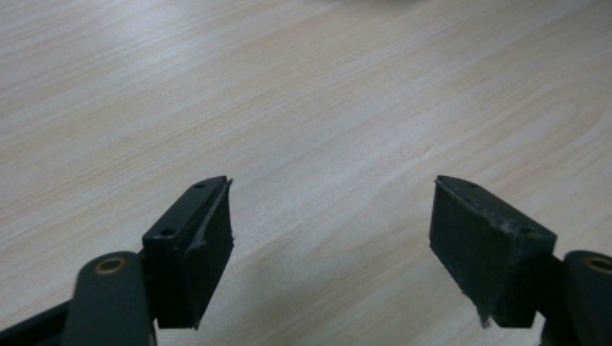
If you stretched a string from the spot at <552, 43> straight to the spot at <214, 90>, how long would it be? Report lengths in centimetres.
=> around 19.1 cm
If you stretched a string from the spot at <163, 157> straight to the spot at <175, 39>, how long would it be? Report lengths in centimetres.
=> around 7.7 cm
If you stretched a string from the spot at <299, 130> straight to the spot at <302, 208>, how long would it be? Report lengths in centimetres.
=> around 4.0 cm
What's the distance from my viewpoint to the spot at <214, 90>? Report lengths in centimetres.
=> around 16.4 cm
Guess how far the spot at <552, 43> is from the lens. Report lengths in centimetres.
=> around 17.7 cm
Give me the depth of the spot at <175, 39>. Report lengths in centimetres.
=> around 17.9 cm
